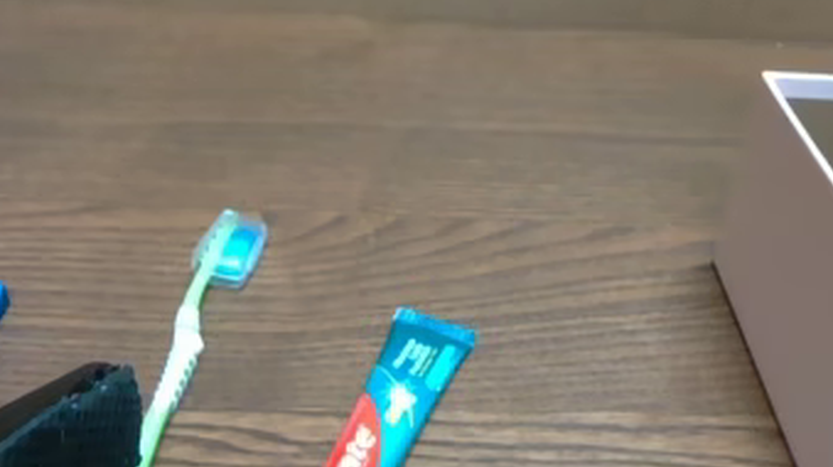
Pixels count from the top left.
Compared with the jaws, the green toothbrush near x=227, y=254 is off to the left.
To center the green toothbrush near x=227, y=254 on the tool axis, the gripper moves 13 cm to the left and 13 cm down.
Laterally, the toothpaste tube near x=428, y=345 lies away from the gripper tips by 3 cm to the left.
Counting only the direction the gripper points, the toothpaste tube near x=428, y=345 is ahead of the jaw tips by 17 cm.
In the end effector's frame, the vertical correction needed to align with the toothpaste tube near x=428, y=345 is 14 cm down.
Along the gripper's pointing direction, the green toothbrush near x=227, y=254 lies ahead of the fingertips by 22 cm.
